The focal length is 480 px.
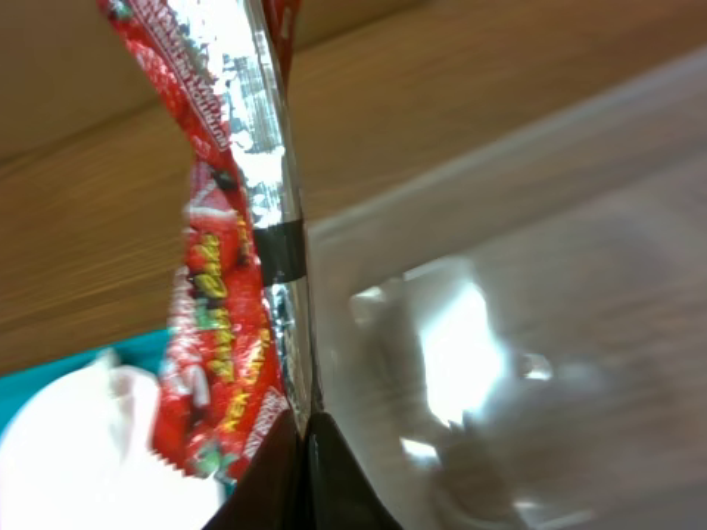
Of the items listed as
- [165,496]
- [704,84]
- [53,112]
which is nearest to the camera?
[165,496]

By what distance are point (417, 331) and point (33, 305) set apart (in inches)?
12.41

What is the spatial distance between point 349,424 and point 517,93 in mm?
252

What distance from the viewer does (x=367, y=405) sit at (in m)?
0.302

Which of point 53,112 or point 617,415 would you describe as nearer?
point 617,415

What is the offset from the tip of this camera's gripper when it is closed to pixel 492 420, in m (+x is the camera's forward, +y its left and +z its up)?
(0.192, -0.090, -0.056)

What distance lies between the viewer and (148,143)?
0.398 m

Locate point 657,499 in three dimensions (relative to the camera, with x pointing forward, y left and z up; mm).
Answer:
(262, -155, -121)

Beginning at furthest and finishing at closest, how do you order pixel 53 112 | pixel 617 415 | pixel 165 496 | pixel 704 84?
1. pixel 53 112
2. pixel 704 84
3. pixel 165 496
4. pixel 617 415

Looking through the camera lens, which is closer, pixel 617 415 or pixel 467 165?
pixel 617 415

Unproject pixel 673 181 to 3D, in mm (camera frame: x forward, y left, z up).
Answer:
(306, -191, 50)

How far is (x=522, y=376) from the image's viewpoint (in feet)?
0.953

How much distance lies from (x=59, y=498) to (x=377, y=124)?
13.84 inches

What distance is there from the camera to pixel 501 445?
11.09 inches

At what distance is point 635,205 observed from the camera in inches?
12.08

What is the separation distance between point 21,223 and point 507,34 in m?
0.434

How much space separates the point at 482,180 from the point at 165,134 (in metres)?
0.262

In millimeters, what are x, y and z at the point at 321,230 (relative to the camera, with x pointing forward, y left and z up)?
(344, 24, 25)

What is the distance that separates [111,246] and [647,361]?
14.94 inches

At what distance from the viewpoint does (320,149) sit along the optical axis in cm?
36.3

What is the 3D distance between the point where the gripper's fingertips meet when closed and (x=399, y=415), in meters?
0.214

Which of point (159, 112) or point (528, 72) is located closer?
point (528, 72)

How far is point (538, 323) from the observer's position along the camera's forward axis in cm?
29.7

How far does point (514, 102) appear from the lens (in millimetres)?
343

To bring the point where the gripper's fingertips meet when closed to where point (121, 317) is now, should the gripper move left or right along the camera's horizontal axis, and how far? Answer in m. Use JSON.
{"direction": "left", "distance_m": 0.170}

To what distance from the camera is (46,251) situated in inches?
15.25

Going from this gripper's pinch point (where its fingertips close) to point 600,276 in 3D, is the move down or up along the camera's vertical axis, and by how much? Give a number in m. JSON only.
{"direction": "up", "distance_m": 0.028}
